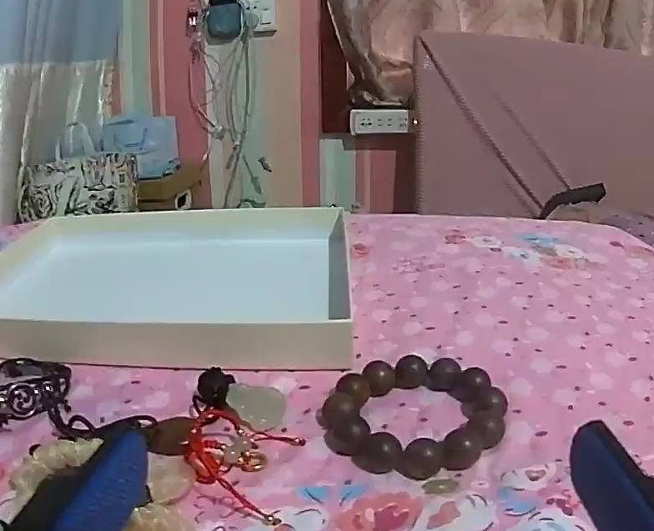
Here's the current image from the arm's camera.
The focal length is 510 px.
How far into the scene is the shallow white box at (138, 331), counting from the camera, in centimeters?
29.7 centimeters
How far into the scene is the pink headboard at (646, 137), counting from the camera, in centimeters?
110.5 centimeters
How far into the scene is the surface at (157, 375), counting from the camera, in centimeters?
30.2 centimeters
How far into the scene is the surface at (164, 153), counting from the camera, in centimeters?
121.0 centimeters
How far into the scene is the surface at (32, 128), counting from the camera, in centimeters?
84.3 centimeters
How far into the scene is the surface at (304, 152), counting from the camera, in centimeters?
125.8 centimeters
